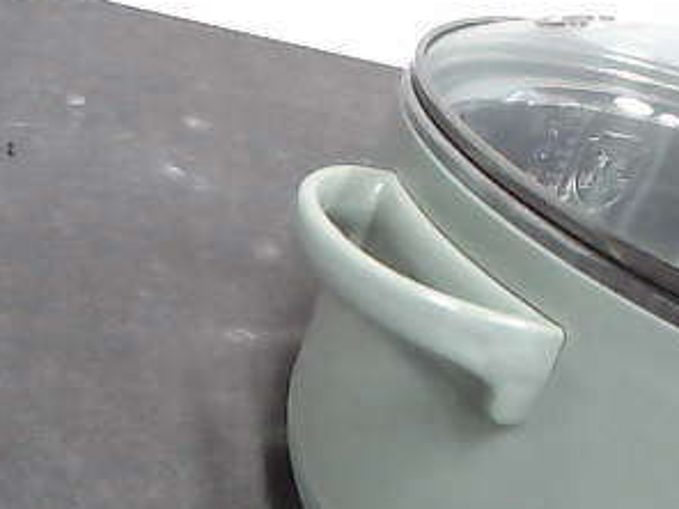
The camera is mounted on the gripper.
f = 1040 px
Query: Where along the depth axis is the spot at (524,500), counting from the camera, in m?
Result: Close to 0.228 m.
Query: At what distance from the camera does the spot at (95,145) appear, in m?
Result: The camera is 0.529 m from the spot at (95,145).
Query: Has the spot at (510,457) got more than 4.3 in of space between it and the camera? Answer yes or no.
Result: Yes.
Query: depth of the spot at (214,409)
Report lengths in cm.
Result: I'd say 36.2 cm.
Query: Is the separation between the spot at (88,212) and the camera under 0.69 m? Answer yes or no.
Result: Yes.
